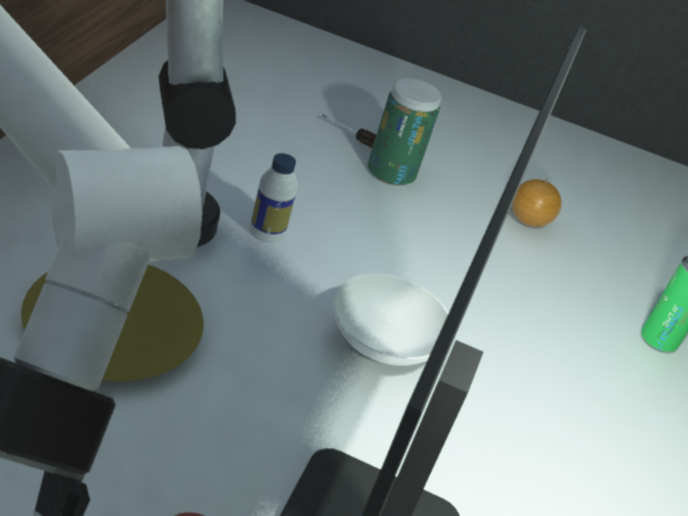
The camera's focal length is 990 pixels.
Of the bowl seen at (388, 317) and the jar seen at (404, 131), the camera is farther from the jar.
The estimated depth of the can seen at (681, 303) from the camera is 4.3 ft.
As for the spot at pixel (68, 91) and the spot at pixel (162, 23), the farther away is the spot at pixel (162, 23).
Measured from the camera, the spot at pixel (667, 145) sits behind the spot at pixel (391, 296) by 1.7 ft.
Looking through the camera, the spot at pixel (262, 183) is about 4.2 ft away.
